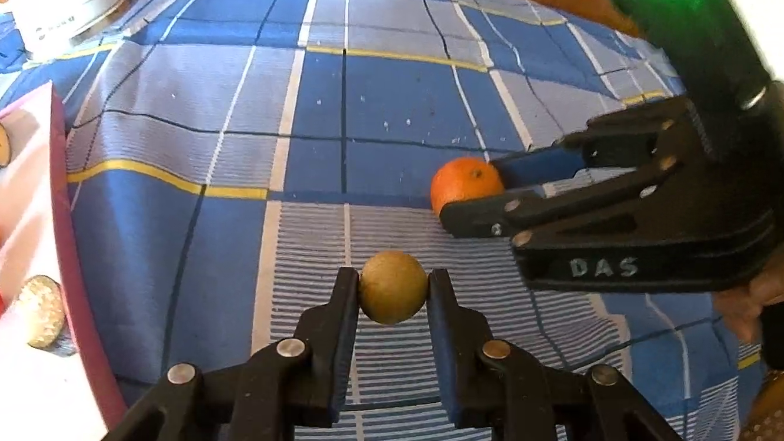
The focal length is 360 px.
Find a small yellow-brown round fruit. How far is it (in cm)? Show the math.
Position in the image: (392, 287)
Edge pixels: (388, 324), (397, 251)
Apparent size = sqrt((397 - 388)^2 + (324 - 251)^2) = 74 px
Physical size ≈ 2.4 cm
Distance from the camera = focal length * physical size / apparent size = 360 * 2.4 / 74 = 11.7 cm
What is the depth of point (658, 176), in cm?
9.4
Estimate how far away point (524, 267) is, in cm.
11.0
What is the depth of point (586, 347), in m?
0.144
